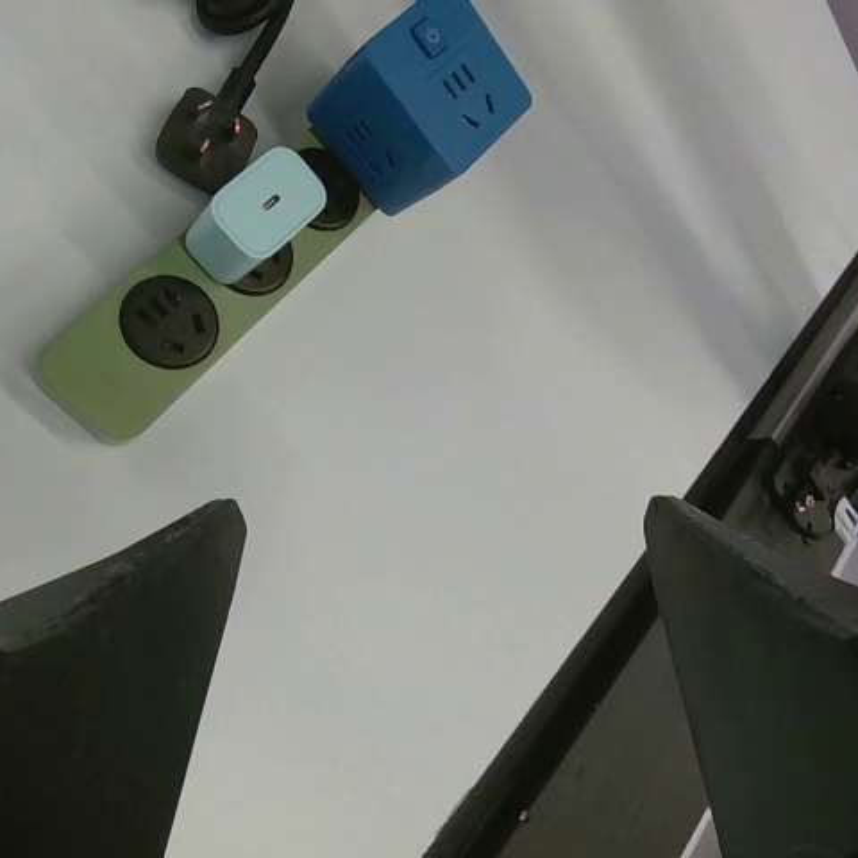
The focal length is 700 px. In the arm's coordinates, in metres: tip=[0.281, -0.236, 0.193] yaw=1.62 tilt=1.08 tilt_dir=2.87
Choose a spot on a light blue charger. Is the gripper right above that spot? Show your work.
Light blue charger: pixel (258, 213)
Spot straight below the gripper: (235, 514)
Error right in the image ≈ -0.013 m (as if seen from straight overhead; perspective puts the point's pixel right of the landing spot)
Error up in the image ≈ 0.108 m
Image right, in the arm's axes = (cos(yaw), sin(yaw)) = (cos(1.62), sin(1.62)) = (-0.049, 0.999)
Image up, in the arm's axes = (-sin(yaw), cos(yaw)) = (-0.999, -0.049)
Move = error right * image right + error up * image up = -0.013 * (-0.049, 0.999) + 0.108 * (-0.999, -0.049) = (-0.107, -0.018) m
Goal = tip + move = (0.281, -0.236) + (-0.107, -0.018) = (0.174, -0.254) m
Distance to move = sqrt((-0.107)^2 + (-0.018)^2) = 0.109 m
Lined up (within 0.02 m)? 0.109 >= 0.02, so no
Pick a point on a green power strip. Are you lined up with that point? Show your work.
Green power strip: pixel (92, 374)
Spot straight below the gripper: (235, 514)
Error right in the image ≈ -0.062 m
Error up in the image ≈ 0.052 m
Image right, in the arm's axes = (cos(yaw), sin(yaw)) = (cos(1.62), sin(1.62)) = (-0.049, 0.999)
Image up, in the arm's axes = (-sin(yaw), cos(yaw)) = (-0.999, -0.049)
Move = error right * image right + error up * image up = -0.062 * (-0.049, 0.999) + 0.052 * (-0.999, -0.049) = (-0.049, -0.064) m
Goal = tip + move = (0.281, -0.236) + (-0.049, -0.064) = (0.232, -0.300) m
Distance to move = sqrt((-0.049)^2 + (-0.064)^2) = 0.081 m
Lined up (within 0.02 m)? 0.081 >= 0.02, so no
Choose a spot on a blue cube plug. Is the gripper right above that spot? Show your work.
Blue cube plug: pixel (429, 93)
Spot straight below the gripper: (235, 514)
Error right in the image ≈ 0.048 m
Error up in the image ≈ 0.161 m
Image right, in the arm's axes = (cos(yaw), sin(yaw)) = (cos(1.62), sin(1.62)) = (-0.049, 0.999)
Image up, in the arm's axes = (-sin(yaw), cos(yaw)) = (-0.999, -0.049)
Move = error right * image right + error up * image up = 0.048 * (-0.049, 0.999) + 0.161 * (-0.999, -0.049) = (-0.163, 0.040) m
Goal = tip + move = (0.281, -0.236) + (-0.163, 0.040) = (0.118, -0.196) m
Distance to move = sqrt((-0.163)^2 + 0.040^2) = 0.168 m
Lined up (within 0.02 m)? 0.168 >= 0.02, so no
